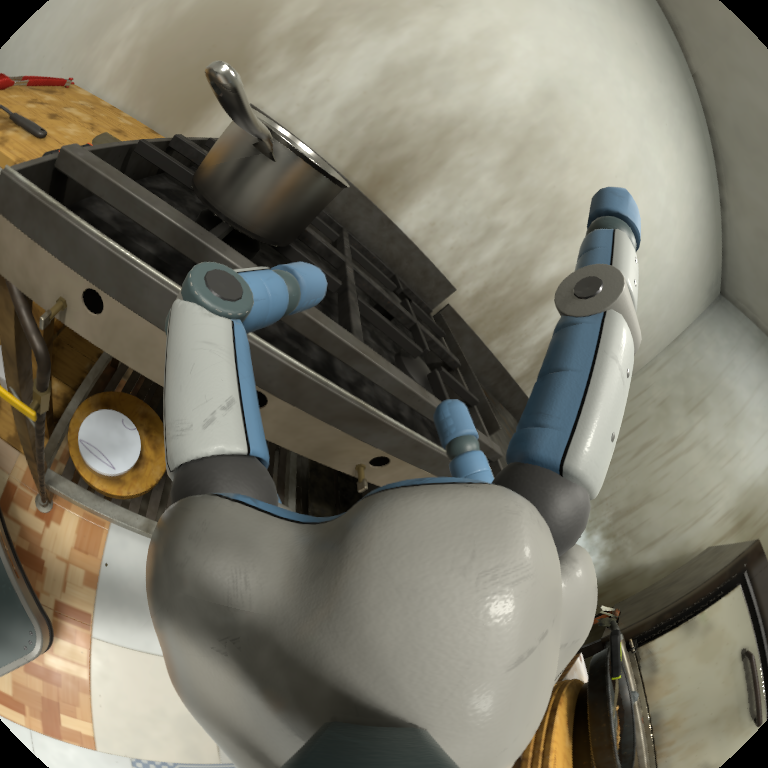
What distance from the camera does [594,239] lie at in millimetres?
70

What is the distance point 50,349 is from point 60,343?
1.622 ft

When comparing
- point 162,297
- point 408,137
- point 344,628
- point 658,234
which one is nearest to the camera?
point 344,628

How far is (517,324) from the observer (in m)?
1.091

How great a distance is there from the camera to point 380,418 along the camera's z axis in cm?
31.2

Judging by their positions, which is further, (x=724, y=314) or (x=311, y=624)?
(x=724, y=314)

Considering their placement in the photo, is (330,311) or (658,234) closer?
(330,311)

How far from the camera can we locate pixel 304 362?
40.6 centimetres

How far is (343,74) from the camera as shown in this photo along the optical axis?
47.5cm

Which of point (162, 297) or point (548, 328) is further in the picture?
point (548, 328)

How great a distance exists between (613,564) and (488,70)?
2064mm

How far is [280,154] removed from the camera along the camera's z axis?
0.232 metres

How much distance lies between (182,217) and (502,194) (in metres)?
0.860

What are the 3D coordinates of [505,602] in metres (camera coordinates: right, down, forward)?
(0.012, 0.022, 0.024)

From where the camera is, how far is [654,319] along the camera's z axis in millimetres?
1161

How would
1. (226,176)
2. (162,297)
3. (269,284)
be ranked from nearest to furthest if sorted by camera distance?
(269,284), (162,297), (226,176)

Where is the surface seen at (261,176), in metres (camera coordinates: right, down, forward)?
(-0.124, -0.210, 0.244)

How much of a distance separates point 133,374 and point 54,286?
79.1 centimetres

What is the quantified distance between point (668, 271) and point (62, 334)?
253.6cm

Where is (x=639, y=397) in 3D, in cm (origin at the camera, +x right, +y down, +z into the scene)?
(150.3, 7.9, 137.0)

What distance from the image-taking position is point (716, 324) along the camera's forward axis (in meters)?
1.067

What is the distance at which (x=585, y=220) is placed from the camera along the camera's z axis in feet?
2.642

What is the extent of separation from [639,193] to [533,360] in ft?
2.851
